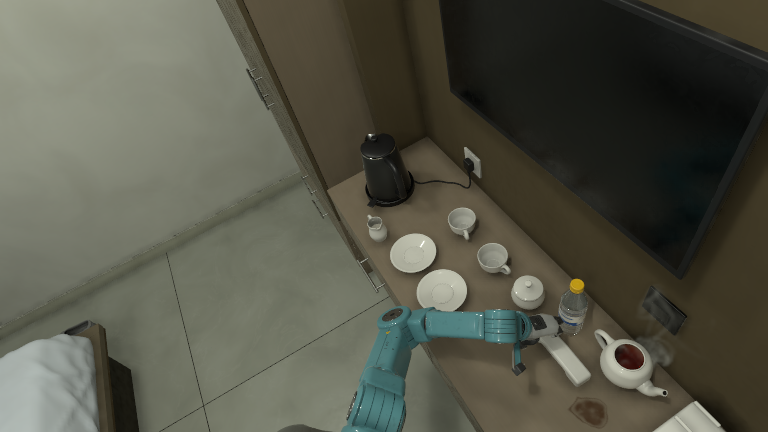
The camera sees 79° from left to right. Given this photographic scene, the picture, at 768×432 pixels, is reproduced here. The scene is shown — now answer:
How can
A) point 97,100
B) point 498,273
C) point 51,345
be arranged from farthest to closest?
1. point 97,100
2. point 51,345
3. point 498,273

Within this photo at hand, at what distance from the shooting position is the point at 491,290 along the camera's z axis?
4.514 feet

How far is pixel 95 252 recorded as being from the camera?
2628 millimetres

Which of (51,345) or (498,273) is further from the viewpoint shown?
(51,345)

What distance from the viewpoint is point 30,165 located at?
2182 mm

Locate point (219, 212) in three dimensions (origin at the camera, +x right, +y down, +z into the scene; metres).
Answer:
(-0.995, -0.021, 2.840)

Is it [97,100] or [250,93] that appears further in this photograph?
[250,93]

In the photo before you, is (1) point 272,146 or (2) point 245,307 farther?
(1) point 272,146

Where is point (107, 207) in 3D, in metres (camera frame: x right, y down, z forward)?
(-1.468, -0.045, 2.492)

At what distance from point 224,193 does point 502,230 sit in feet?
6.08

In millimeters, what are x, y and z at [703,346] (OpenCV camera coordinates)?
(656, 268, 964)

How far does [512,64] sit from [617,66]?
0.897ft

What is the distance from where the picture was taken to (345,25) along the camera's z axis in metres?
1.45

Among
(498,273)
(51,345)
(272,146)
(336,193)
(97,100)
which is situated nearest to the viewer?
(498,273)

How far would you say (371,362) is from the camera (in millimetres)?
1001

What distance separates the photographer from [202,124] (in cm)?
244.7

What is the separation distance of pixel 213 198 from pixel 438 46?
73.28 inches

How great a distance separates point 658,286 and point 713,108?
20.66 inches

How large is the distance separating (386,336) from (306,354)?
1.25m

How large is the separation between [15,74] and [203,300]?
132.4 cm

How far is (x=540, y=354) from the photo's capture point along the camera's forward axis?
4.037 feet

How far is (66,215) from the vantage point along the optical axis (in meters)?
2.41

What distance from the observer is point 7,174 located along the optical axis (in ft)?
7.09
